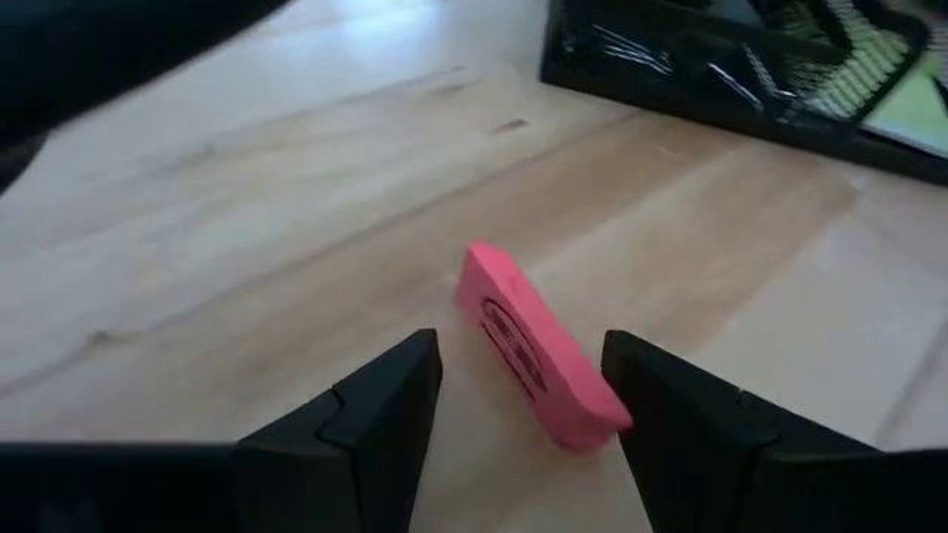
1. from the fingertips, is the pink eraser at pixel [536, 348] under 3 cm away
yes
